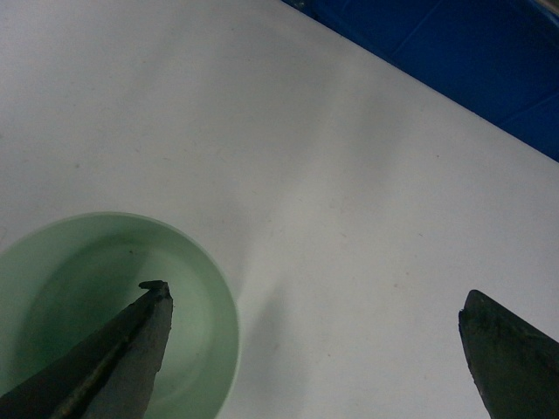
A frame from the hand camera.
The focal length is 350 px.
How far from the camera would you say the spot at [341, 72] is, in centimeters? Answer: About 25.4 cm.
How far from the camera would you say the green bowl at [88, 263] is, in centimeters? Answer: About 18.5 cm.
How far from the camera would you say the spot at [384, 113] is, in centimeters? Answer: About 26.5 cm.
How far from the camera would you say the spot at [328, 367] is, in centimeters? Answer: About 20.8 cm.
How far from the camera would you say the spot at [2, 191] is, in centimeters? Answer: About 18.5 cm.
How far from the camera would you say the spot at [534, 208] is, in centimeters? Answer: About 27.5 cm.
